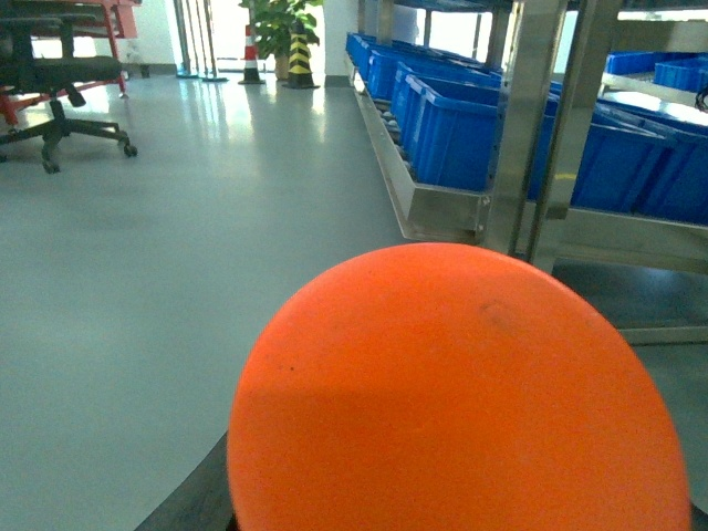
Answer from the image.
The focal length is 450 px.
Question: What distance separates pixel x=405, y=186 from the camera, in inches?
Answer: The camera is 34.1 inches from pixel x=405, y=186.

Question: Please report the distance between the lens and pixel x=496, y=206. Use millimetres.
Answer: Roughly 763 millimetres.

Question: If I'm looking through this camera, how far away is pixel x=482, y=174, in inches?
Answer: 33.0 inches, roughly.

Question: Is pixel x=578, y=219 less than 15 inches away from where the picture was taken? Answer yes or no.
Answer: No

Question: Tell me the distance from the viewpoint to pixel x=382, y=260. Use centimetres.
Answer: Approximately 8.6 centimetres.

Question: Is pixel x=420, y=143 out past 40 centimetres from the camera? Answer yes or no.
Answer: Yes

